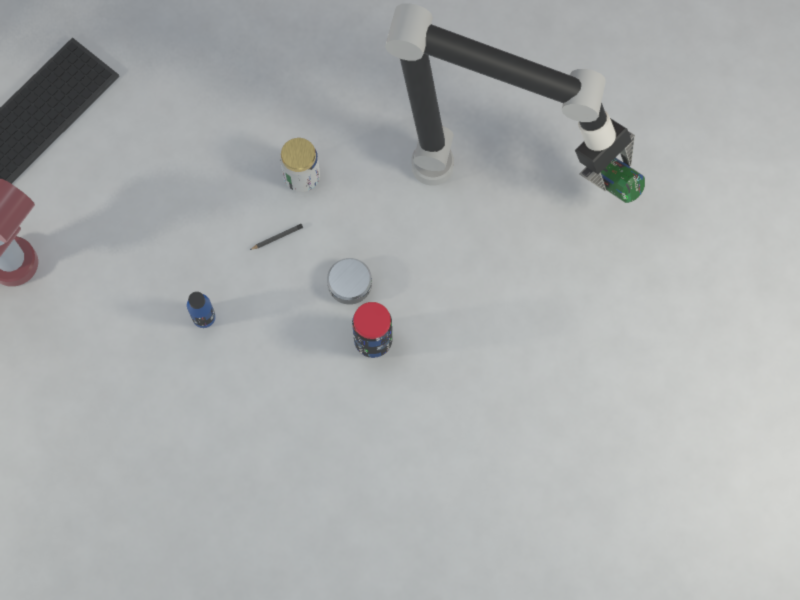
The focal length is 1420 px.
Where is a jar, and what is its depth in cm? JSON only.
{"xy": [372, 329], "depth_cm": 256.3}
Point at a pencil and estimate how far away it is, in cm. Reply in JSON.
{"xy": [277, 236], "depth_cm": 275.1}
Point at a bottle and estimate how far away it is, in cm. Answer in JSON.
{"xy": [200, 310], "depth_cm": 262.1}
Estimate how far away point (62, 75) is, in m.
2.852
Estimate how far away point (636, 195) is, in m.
2.629
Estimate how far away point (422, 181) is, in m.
2.785
